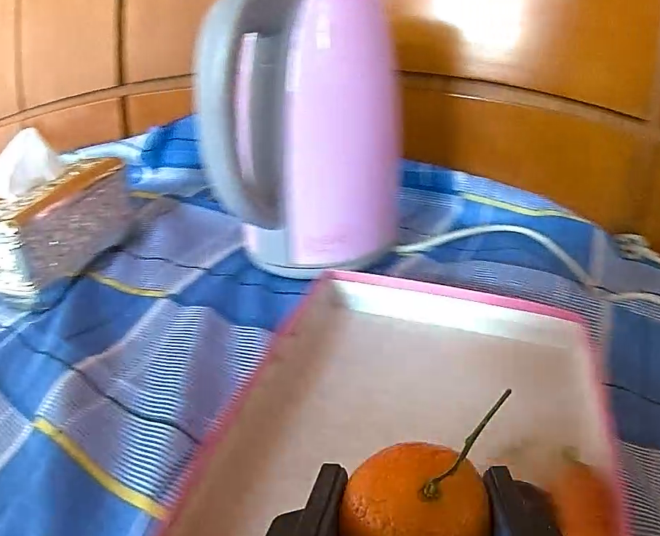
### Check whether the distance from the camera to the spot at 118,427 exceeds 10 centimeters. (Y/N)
Y

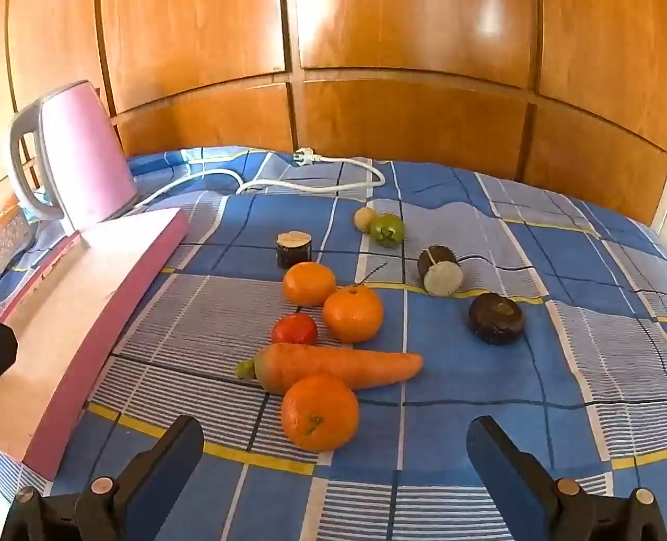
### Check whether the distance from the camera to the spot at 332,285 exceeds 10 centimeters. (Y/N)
Y

